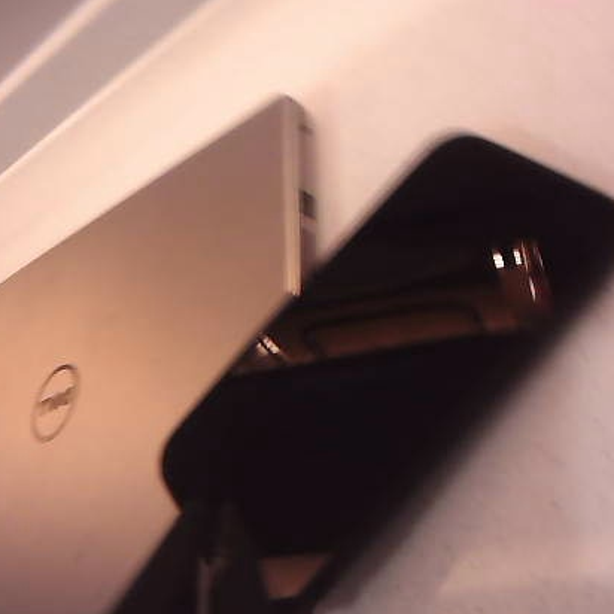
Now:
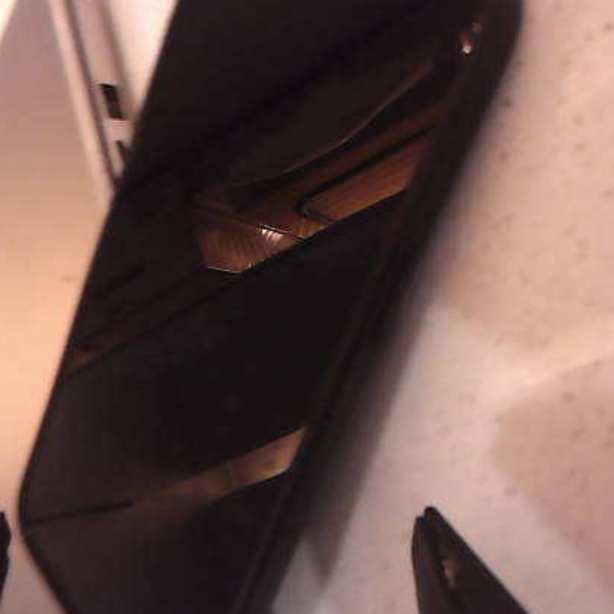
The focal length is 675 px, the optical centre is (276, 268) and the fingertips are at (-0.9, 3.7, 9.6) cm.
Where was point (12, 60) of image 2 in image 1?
[232, 152]
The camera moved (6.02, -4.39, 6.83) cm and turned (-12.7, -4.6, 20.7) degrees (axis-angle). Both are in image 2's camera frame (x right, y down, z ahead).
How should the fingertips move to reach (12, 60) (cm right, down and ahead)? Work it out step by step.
Match in image 1: (232, 152)
Lens distortion: small
Corrected for the turn = (232, 152) rotated by (12.7, 4.6, -20.7) degrees = (216, 9)
Parallax in x = 216 - 12 = 204 px
Pixels from centre = 216 - 276 = -60 px
Depth = (focal length · move right - pixels from centre · move ahead) / parallax = (675 · 6.02 - (-60) · 6.83) / 204 = (4063.5 - (-409.8)) / 204 = 4473.3 / 204 = 21.9 cm
Right of the camera = (x - centre x) · depth / focal length = (12 - 276) · 21.9 / 675 = -8.6 cm
Down from the camera = (y - centre y) · depth / focal length = (60 - 268) · 21.9 / 675 = -6.7 cm
Offset = (right, down, depth) - fingertips = (-8.6, -6.7, 21.9) - (-0.9, 3.7, 9.6) = (-7.7, -10.4, 12.3) cm
Is that point where the fingertips would close? no
